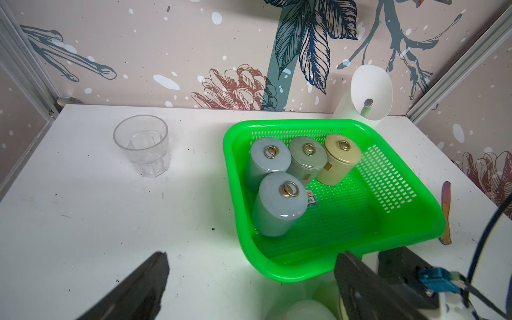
fingertip plane to the grey-blue tea canister at (280, 207) (centimeters) ... 13.3
lateral correction for the blue-grey tea canister at (308, 152) (centimeters; positive means left) ... -10.7
the barcode sticker at (313, 199) distance from fingertips (centimeters) ... 33.0
the grey-blue tea canister at (280, 207) sideways correction (centimeters; positive means left) ... -3.8
gripper lateral delta to the bright green basket at (377, 212) (centimeters; positive means left) ... -27.8
the blue-grey tea canister at (308, 152) along-axis offset from fingertips (centimeters) ... 24.8
